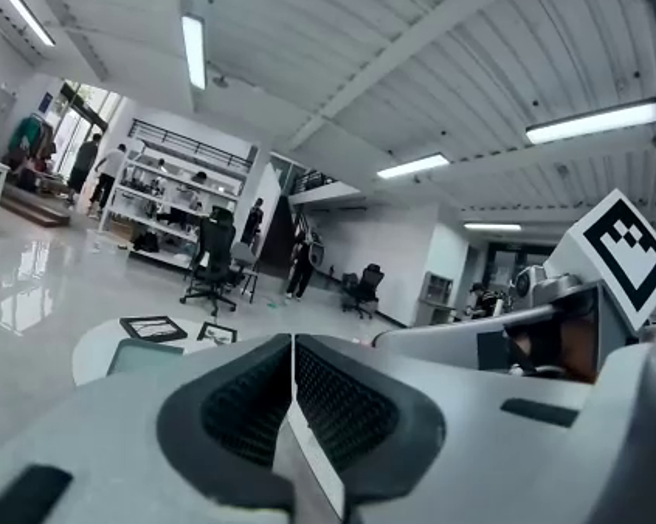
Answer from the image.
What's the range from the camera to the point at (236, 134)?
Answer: The depth is 346.8 cm.
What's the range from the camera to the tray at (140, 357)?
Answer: The depth is 39.8 cm.
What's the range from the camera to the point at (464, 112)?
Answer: The depth is 209.8 cm.
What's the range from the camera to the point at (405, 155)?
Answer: The depth is 344.3 cm.
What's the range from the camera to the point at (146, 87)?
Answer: The depth is 250.5 cm.
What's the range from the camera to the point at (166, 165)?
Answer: The depth is 301.5 cm.
